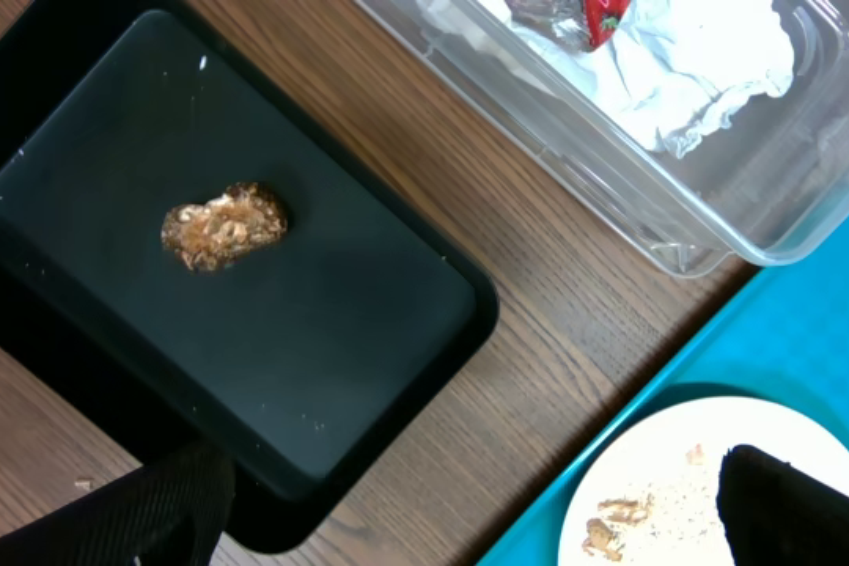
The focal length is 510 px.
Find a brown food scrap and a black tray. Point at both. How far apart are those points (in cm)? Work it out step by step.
Brown food scrap: at (216, 230), depth ≈ 27.2 cm
Black tray: at (282, 356), depth ≈ 29.7 cm
Difference in the image plane ≈ 7.5 cm
Depth difference = 29.7 - 27.2 = 2.5 cm
Total distance = √(difference in the image plane² + depth difference²) = √(7.5² + 2.5²) = 7.9 cm
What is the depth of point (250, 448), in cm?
29.7
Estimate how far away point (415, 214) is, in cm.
29.7
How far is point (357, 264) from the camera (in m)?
0.30
